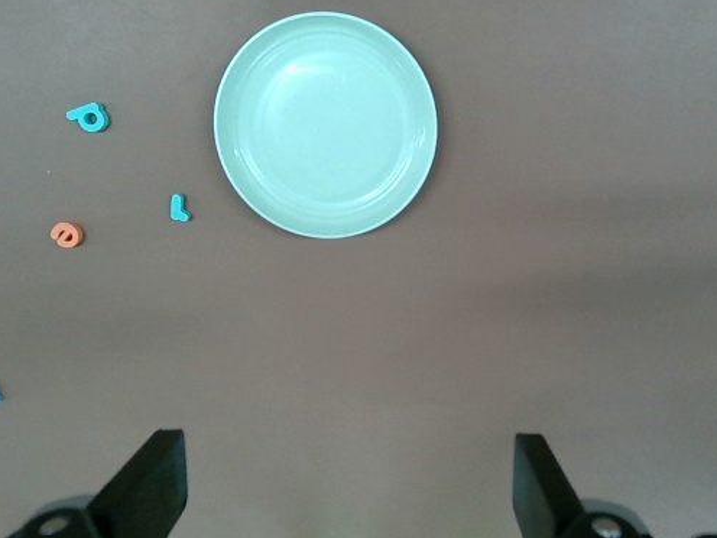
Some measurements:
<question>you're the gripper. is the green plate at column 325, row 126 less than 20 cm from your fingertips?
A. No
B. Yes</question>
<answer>A</answer>
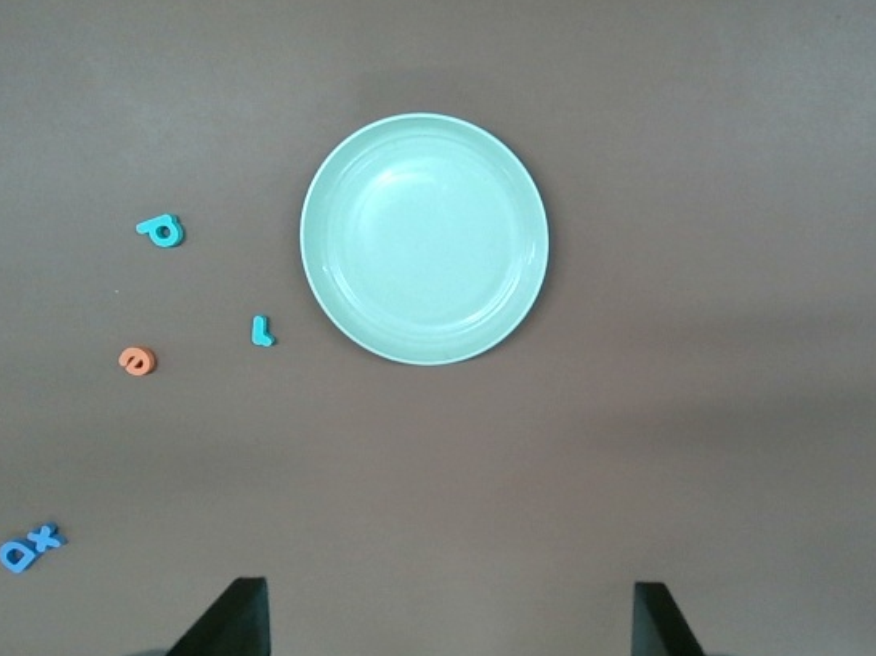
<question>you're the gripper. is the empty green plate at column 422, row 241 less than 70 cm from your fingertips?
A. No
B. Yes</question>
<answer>B</answer>
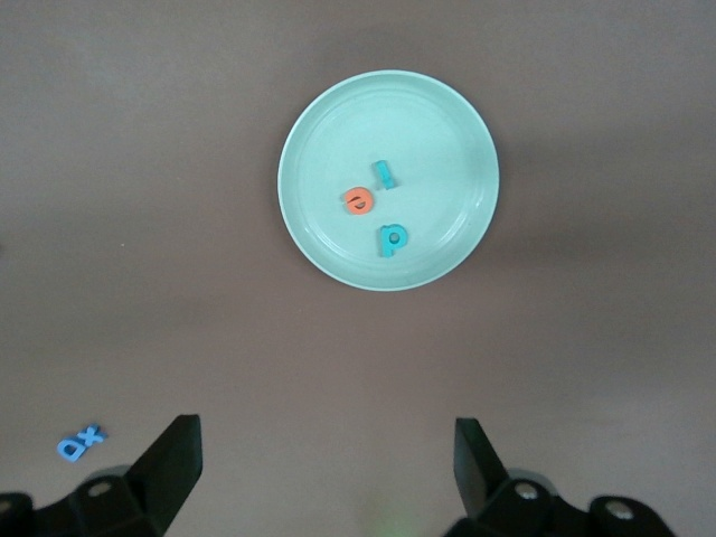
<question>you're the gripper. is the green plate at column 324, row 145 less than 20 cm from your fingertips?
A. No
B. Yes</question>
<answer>A</answer>
